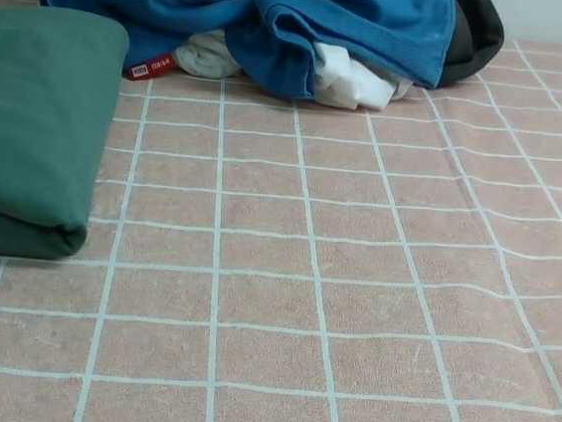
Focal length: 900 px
What is the depth value of the surface at (102, 300)?
Answer:
37.6 cm
which one is more distant the surface at (487, 63) or the surface at (428, 197)
Answer:
the surface at (487, 63)
What's the depth to the surface at (347, 167)?
Answer:
51.8 cm
Could you tell me how far apart the surface at (260, 395) and the surface at (347, 167) really are?
Answer:
20.8 cm
Depth of the surface at (453, 117) from the viewer?
Answer:
60.0 cm
Which is further off, the surface at (260, 395) or the surface at (525, 212)?
Answer:
the surface at (525, 212)
How far is the surface at (102, 300) away from the surface at (428, 197)?
Answer:
20.2 cm
